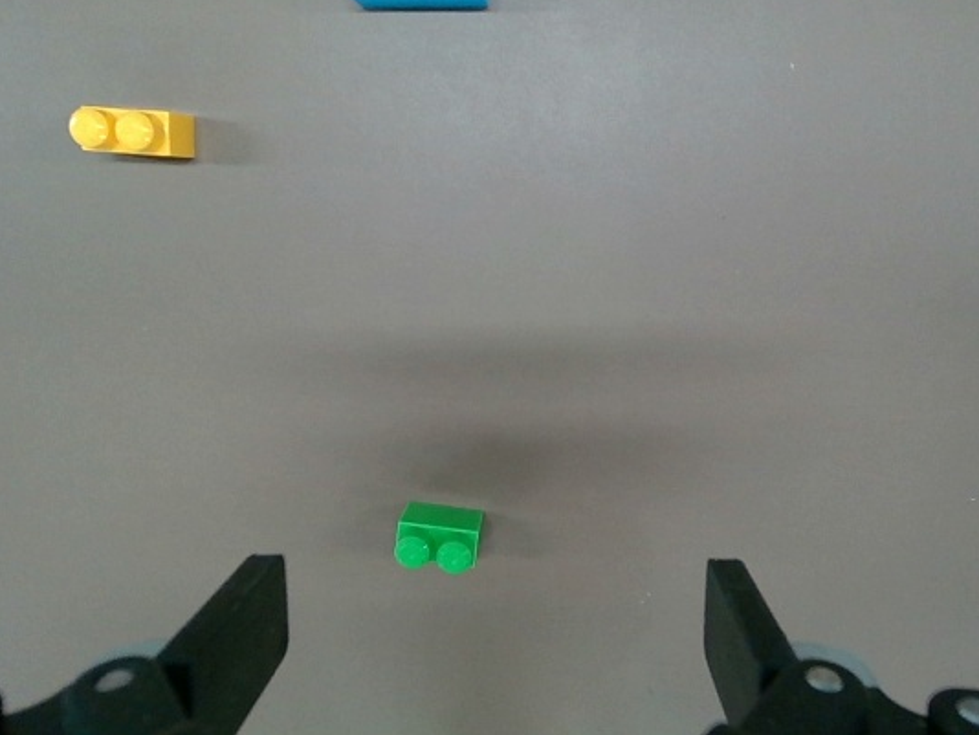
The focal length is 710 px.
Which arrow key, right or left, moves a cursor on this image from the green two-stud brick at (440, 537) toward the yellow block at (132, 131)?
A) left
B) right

A

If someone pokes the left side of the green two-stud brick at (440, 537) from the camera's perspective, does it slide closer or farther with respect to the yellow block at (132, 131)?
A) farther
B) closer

A

